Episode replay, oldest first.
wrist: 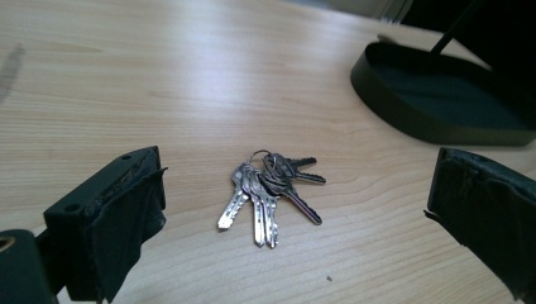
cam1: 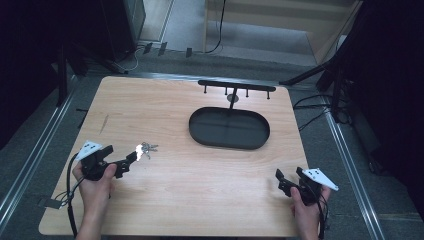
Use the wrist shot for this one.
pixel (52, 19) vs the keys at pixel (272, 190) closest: the keys at pixel (272, 190)
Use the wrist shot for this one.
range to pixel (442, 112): 35.1cm
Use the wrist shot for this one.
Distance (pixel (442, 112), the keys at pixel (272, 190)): 29.1cm
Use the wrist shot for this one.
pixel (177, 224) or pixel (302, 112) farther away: pixel (302, 112)
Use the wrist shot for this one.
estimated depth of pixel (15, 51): 19.7cm
